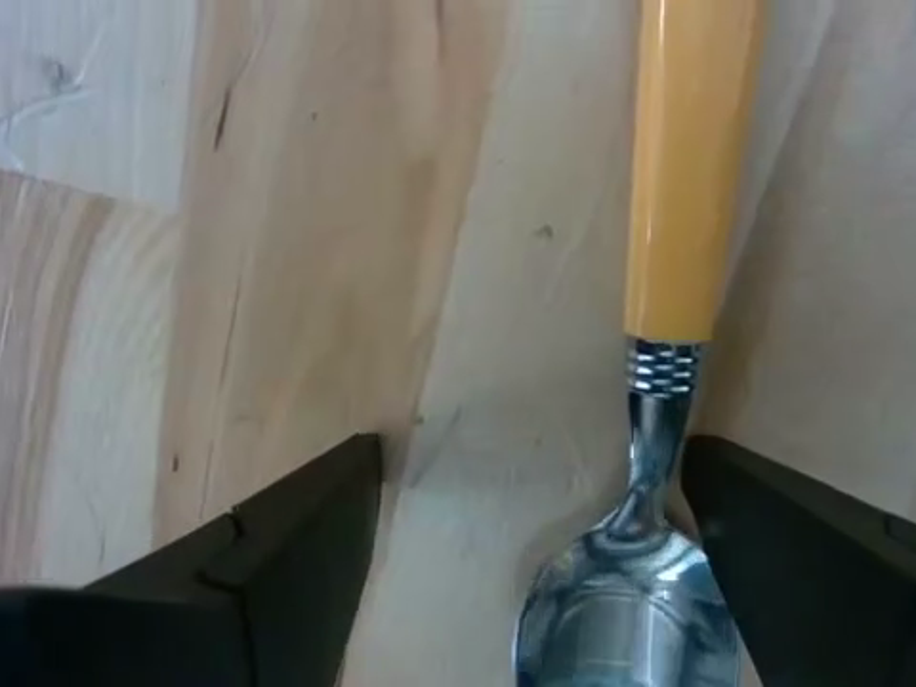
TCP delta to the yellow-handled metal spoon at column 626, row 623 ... right 1.3 centimeters, down 2.2 centimeters and back 1.6 centimeters
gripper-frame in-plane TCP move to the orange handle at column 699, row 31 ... right 1.6 centimeters and up 6.6 centimeters
